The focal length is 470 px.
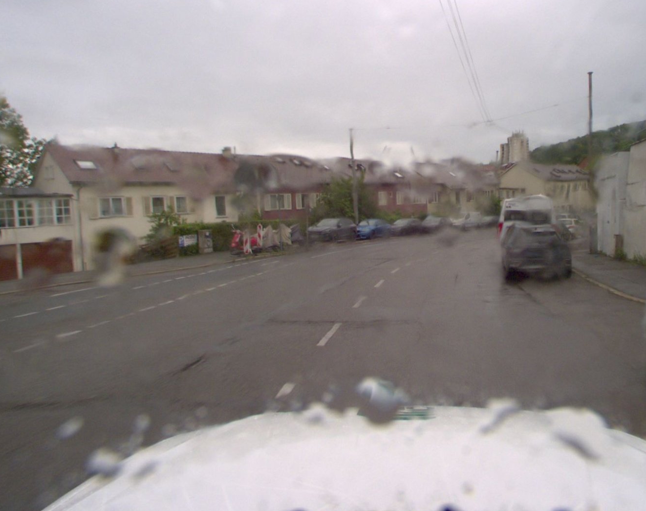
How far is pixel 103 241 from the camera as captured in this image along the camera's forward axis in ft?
114

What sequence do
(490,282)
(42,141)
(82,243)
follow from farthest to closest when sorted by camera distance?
1. (42,141)
2. (82,243)
3. (490,282)

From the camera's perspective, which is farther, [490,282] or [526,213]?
[526,213]

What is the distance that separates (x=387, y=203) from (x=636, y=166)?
37.7m

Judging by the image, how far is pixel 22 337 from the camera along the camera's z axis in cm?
753

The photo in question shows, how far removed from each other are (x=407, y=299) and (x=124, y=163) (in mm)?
33082

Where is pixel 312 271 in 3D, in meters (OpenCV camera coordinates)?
(-0.21, 0.51, 15.96)

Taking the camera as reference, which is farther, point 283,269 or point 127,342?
point 283,269

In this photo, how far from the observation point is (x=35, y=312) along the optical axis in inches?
391

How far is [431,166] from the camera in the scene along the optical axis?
6232cm

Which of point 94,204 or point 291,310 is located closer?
point 291,310

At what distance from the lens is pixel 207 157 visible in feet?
143

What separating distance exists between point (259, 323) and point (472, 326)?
3.41 m

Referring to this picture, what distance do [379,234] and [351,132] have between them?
882 centimetres

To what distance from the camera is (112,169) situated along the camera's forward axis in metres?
36.3

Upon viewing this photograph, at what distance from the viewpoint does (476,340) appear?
248 inches

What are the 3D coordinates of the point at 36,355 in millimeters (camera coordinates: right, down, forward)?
(-3433, 1182, 6473)

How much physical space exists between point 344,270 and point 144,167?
26957 millimetres

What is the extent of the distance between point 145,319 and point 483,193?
6029cm

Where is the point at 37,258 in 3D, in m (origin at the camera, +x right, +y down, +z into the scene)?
(-17.49, 0.09, 32.74)

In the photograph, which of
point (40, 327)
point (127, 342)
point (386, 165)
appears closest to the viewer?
point (127, 342)

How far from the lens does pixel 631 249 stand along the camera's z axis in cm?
1503

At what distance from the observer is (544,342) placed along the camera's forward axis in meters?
5.93
